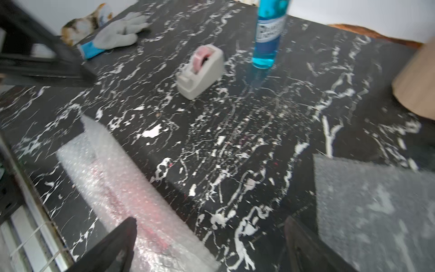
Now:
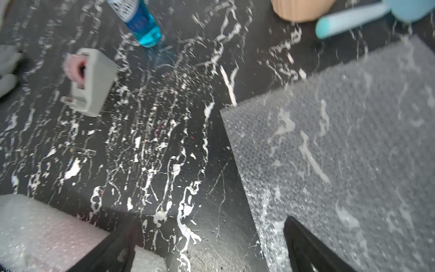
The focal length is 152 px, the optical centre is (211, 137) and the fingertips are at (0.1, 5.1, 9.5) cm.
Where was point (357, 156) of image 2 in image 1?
out of view
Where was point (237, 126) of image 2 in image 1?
[329, 178]
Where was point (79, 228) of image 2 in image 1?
[150, 187]
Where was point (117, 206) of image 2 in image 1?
[180, 186]
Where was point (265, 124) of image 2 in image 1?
[359, 191]
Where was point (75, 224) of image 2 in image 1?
[146, 181]
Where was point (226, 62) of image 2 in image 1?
[330, 115]
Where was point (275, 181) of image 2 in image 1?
[358, 256]
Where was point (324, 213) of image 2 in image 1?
out of view
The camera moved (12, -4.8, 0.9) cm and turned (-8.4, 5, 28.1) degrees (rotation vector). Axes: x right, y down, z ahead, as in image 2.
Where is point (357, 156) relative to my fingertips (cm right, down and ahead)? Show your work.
Same point in image 1: out of view, so can't triangulate
Depth ≈ 20.5 cm
Right of the camera ≈ 19.7 cm
Down from the camera ≈ 2.4 cm
Offset = (right, down, depth) - fingertips = (19.7, 2.4, 20.5) - (0.1, 5.1, 9.5) = (19.6, -2.7, 11.0) cm
Is that point where the fingertips would close? no
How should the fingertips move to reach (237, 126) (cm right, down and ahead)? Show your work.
Same point in image 1: (329, 178)
Lens distortion: small
With the camera's turn undone = (329, 178) rotated by (8.4, -5, -28.1) degrees = (309, 101)
Shift in x = 309 - 237 = 72 px
Pixels from centre = 309 - 211 = 98 px
Depth = (focal length × move right - pixels from centre × move ahead) / shift = (152 × 12 - 98 × 0.9) / 72 = (1824 - 88.2) / 72 = 1735.8 / 72 = 24.1 cm
Right of the camera = (x - centre x) × depth / focal length = (237 - 211) × 24.1 / 152 = 4.1 cm
Down from the camera = (y - centre y) × depth / focal length = (126 - 137) × 24.1 / 152 = -1.7 cm
Offset = (right, down, depth) - fingertips = (4.1, -1.7, 24.1) - (0.1, 5.1, 9.5) = (4.0, -6.8, 14.6) cm
Is that point where the fingertips would close? no
